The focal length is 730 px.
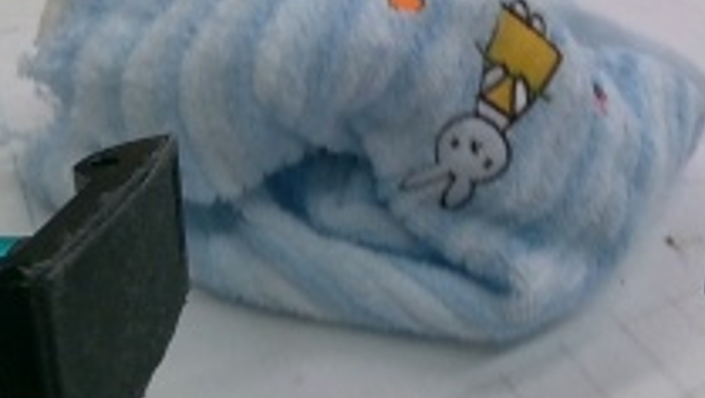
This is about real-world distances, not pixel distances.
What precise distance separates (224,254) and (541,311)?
0.081 m

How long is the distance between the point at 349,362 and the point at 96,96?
0.300 feet

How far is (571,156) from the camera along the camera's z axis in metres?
0.179

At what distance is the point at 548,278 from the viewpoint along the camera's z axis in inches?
7.06

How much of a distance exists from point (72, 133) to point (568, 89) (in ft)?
0.426

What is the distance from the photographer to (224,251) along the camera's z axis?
0.191 meters

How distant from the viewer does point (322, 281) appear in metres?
0.184

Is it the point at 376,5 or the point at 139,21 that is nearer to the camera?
the point at 376,5

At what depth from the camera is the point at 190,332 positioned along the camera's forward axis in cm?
18.6

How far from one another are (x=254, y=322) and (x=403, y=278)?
4.0 cm

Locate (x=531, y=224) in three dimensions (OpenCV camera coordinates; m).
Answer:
(0.045, 0.006, 0.182)

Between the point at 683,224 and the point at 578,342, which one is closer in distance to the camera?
the point at 578,342

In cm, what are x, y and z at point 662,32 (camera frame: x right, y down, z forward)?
(14.9, -8.0, 34.1)

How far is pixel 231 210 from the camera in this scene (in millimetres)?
196

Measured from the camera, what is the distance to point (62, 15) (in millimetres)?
191

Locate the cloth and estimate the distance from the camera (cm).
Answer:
(372,160), 18.3 cm

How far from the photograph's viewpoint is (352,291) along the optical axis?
0.600 feet

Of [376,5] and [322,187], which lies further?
[322,187]
